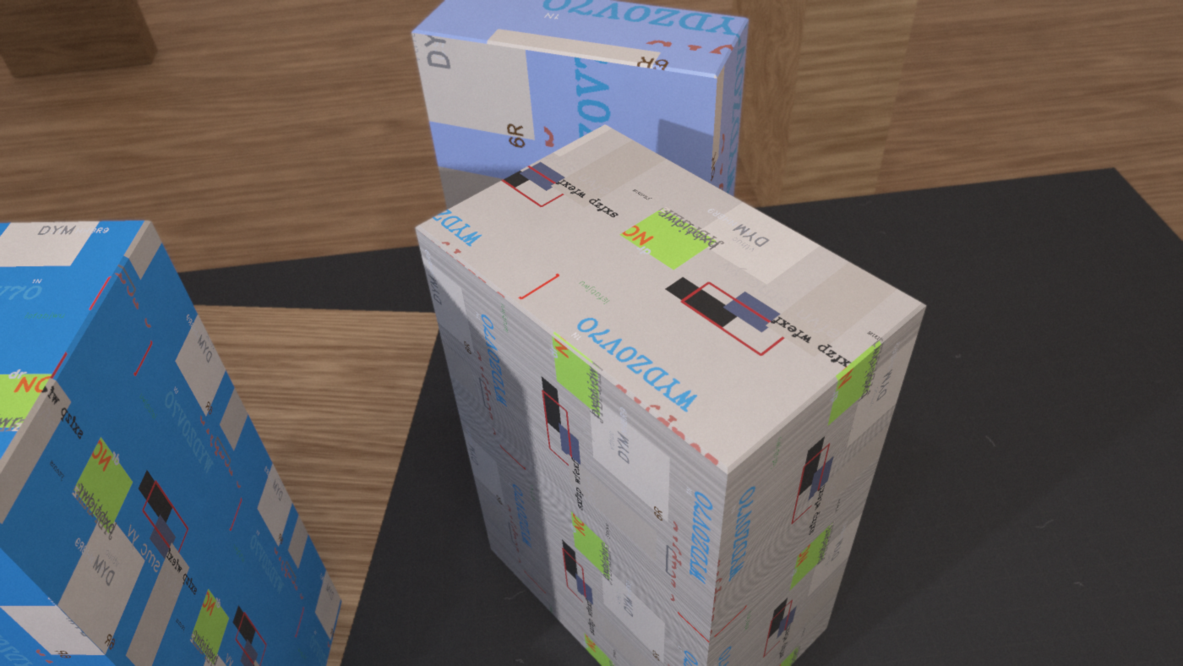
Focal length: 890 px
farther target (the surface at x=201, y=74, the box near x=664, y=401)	the surface at x=201, y=74
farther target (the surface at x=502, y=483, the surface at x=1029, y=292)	the surface at x=1029, y=292
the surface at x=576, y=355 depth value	19.3 centimeters
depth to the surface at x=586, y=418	20.7 centimeters
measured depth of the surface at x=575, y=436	21.7 centimeters
